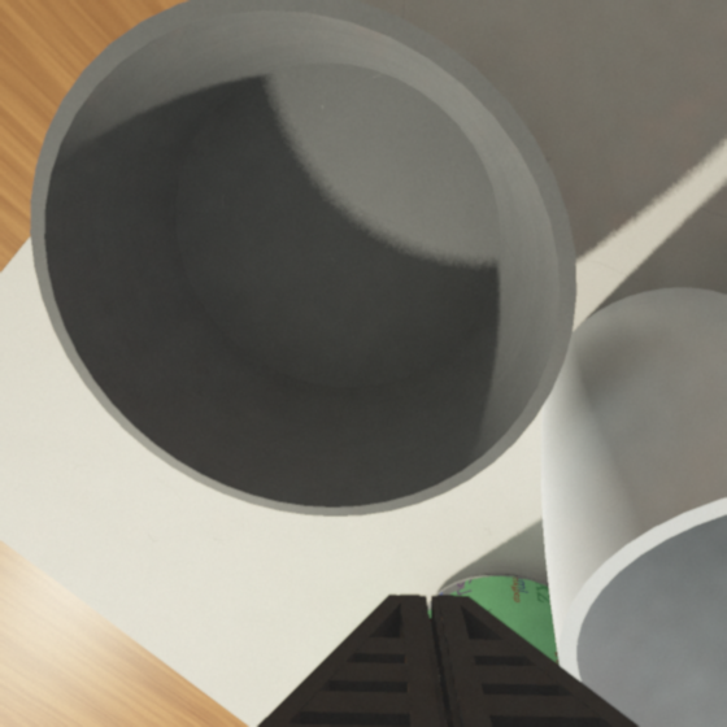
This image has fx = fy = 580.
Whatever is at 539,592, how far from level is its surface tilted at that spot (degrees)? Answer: 90
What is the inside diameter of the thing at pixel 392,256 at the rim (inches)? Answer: 4
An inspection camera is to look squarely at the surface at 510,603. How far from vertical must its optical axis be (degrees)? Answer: 90
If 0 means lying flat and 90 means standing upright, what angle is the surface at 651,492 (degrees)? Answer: 90
